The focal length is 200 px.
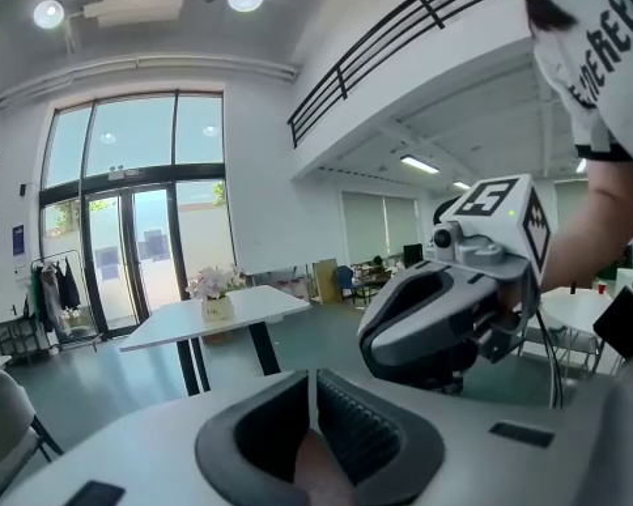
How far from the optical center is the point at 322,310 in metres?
2.979

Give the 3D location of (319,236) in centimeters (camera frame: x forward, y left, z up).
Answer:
(390.2, -6.4, 34.1)

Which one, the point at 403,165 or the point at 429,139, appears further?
the point at 403,165

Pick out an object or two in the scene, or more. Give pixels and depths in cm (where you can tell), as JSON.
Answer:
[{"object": "white black-legged counter", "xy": [250, 310], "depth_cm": 74.3}, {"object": "flower vase", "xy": [217, 293], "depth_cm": 64.1}, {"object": "railed mezzanine", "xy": [415, 30]}]

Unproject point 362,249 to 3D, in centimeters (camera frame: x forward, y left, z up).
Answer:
(459.3, -109.4, 10.4)

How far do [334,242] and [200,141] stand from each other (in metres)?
3.217

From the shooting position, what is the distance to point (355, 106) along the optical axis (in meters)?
2.084

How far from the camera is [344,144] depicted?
2.550 m

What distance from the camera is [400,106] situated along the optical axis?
1716 mm

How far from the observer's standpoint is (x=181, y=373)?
1.448 m

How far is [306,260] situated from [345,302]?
1074 mm

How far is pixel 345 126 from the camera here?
2.261 meters

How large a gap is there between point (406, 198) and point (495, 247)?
6070mm

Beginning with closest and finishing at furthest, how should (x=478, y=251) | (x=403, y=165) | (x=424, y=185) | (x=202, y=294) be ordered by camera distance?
(x=478, y=251)
(x=202, y=294)
(x=403, y=165)
(x=424, y=185)

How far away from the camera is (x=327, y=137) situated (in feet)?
8.509

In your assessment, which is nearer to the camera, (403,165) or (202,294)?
(202,294)

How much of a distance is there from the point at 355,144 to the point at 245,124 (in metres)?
2.016

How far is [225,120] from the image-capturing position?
10.038 feet
